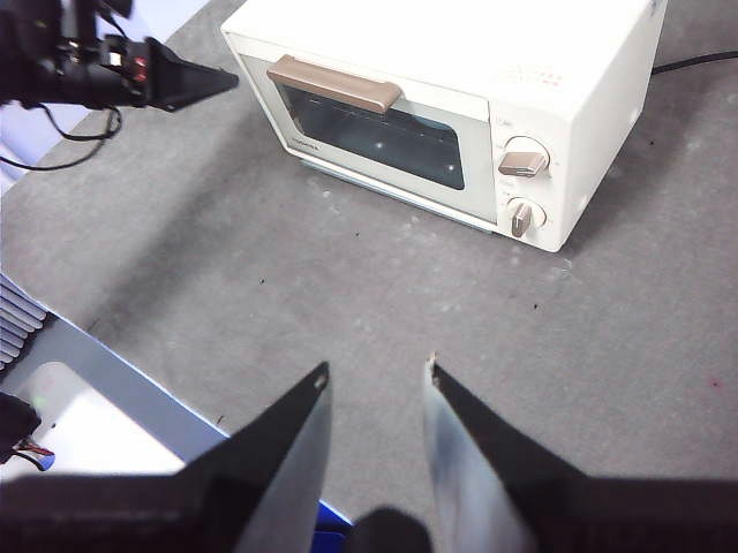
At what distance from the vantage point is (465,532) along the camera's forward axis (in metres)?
0.093

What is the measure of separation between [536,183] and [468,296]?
0.144m

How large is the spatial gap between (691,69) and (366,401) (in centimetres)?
54.3

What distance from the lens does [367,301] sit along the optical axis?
55.4cm

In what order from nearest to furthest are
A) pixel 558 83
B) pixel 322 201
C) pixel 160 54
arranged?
pixel 558 83 < pixel 160 54 < pixel 322 201

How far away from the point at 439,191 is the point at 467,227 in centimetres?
6.1

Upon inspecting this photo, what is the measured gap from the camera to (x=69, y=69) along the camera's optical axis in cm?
43.8

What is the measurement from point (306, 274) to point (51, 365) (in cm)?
31.2

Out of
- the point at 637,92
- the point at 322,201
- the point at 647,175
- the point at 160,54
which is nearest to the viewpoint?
the point at 160,54

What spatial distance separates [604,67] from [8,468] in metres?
0.662

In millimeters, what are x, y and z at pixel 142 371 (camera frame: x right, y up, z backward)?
(-258, -106, -570)

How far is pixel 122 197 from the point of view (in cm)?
72.8

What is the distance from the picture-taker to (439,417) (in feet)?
0.352

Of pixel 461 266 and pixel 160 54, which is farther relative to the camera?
pixel 461 266

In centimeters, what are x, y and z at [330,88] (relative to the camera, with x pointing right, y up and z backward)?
(-4.1, 16.0, -44.5)

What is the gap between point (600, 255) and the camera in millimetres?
521

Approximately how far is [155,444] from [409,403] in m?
0.259

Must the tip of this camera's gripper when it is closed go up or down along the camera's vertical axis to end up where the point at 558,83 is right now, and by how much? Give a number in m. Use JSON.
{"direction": "up", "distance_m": 0.161}

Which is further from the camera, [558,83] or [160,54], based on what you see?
[160,54]

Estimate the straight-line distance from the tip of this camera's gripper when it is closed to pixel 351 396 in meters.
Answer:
0.381

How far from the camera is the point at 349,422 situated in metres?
0.490

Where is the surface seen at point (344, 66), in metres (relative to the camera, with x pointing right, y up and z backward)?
(-0.030, 0.180, -0.449)

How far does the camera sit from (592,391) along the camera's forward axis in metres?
0.454

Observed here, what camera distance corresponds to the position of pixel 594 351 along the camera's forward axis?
0.472m

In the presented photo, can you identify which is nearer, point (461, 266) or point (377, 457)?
point (377, 457)

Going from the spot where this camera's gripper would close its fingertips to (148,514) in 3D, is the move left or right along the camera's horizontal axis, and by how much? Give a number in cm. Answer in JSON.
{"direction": "left", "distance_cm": 2.3}

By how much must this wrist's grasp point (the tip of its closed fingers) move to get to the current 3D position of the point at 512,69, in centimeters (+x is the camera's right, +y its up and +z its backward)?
(9.9, 17.8, -25.3)
